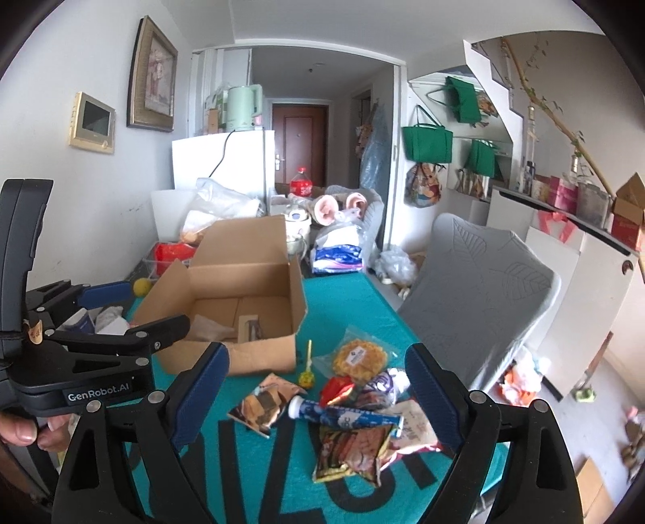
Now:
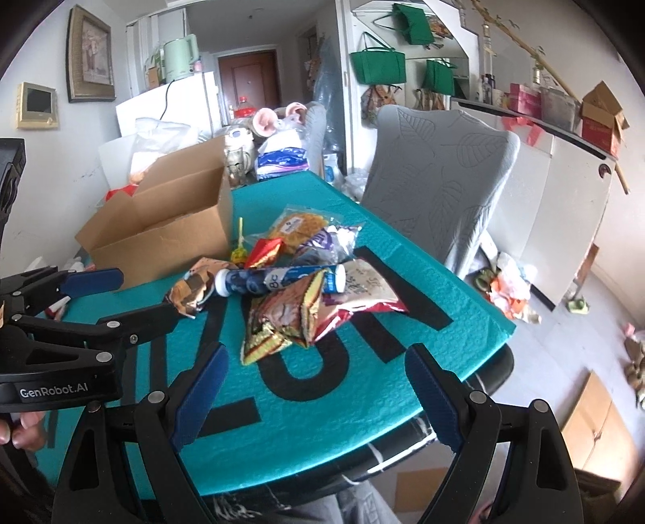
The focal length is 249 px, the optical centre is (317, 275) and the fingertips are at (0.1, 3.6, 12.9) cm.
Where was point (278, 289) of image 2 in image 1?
[350, 430]
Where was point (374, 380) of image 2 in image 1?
[412, 500]
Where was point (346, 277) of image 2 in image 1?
[402, 423]
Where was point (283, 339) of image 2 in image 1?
[351, 473]
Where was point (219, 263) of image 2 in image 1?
[289, 386]
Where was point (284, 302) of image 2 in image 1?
[360, 451]
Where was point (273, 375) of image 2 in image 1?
[337, 492]
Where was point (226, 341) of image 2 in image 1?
[296, 460]
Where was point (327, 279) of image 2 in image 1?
[393, 432]
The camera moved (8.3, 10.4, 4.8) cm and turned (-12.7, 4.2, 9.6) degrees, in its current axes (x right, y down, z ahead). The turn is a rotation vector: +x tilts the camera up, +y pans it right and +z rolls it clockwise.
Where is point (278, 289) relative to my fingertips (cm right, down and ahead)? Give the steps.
In image 1: (350, 430)
Lens distortion: too large to triangulate
Depth by eye ≈ 23.7 cm
Right of the camera = (x - centre x) · depth / focal length = (278 - 317) · 23.7 / 249 = -3.7 cm
Down from the camera = (y - centre y) · depth / focal length = (289 - 275) · 23.7 / 249 = 1.3 cm
Offset = (right, down, depth) - fingertips = (-3.7, 1.3, 23.7) - (0.1, 3.6, 12.9) = (-3.8, -2.3, 10.8) cm
Between the fingers? no
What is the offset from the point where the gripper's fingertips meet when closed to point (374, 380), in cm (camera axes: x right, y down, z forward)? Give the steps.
In image 1: (412, 500)
Lens distortion: too large to triangulate
Depth by eye ≈ 18.8 cm
Right of the camera ≈ 4.7 cm
Down from the camera ≈ 8.7 cm
Offset = (right, down, depth) - fingertips = (4.7, 8.7, 18.8) - (0.1, 3.6, 12.9) = (4.6, 5.1, 5.9) cm
Between the fingers? no
